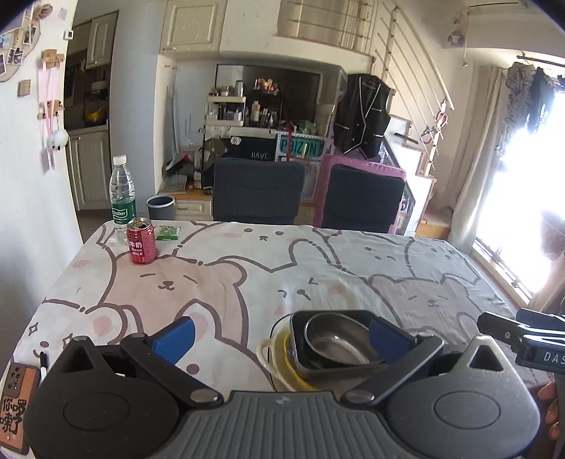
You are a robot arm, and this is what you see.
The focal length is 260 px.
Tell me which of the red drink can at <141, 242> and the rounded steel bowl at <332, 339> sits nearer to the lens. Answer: The rounded steel bowl
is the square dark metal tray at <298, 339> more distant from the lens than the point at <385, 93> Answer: No
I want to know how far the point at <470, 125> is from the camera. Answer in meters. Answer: Approximately 2.288 meters
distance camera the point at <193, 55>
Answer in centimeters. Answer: Approximately 159.9 centimeters
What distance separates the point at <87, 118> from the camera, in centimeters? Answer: Approximately 161.1 centimeters
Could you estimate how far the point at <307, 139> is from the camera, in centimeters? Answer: Approximately 200.3 centimeters
